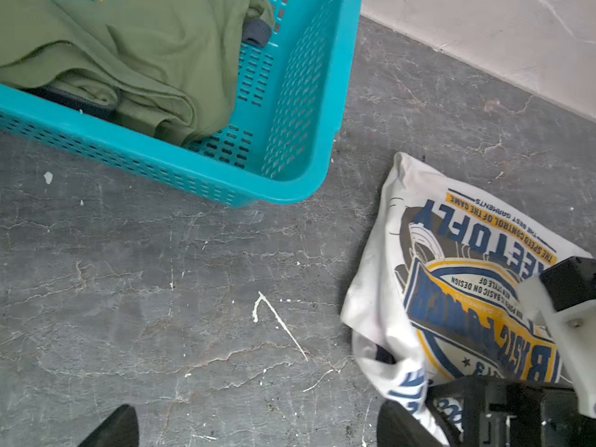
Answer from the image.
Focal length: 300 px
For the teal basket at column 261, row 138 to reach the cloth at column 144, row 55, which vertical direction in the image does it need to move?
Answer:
Up
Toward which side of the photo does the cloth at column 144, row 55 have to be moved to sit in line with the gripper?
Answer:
Right
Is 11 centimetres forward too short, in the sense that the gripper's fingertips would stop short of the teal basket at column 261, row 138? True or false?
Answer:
True
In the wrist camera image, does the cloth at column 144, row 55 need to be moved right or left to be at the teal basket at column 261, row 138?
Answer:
Right
